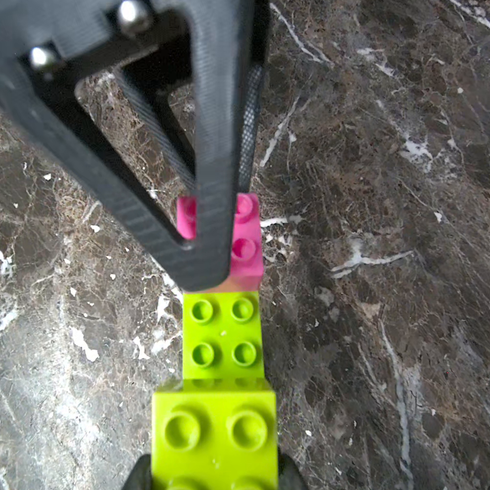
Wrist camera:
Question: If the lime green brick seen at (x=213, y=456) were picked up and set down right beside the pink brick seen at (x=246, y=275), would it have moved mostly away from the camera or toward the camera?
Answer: Away from the camera

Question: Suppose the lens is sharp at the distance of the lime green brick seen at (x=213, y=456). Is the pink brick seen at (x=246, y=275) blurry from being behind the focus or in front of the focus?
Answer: Behind the focus

